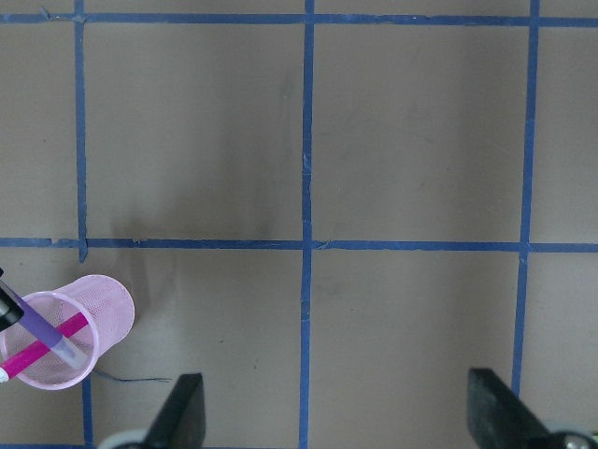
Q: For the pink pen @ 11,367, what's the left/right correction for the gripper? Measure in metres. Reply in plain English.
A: For the fingers to line up with the pink pen @ 11,367, the hand should shift 0.256 metres left.
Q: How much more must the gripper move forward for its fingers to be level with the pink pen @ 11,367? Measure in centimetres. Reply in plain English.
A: To be level with the pink pen @ 11,367, the gripper must still advance 19.5 centimetres.
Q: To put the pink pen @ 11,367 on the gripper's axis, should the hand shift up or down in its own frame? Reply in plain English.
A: In gripper coordinates, pointing straight at the pink pen @ 11,367 requires the gripper to move down.
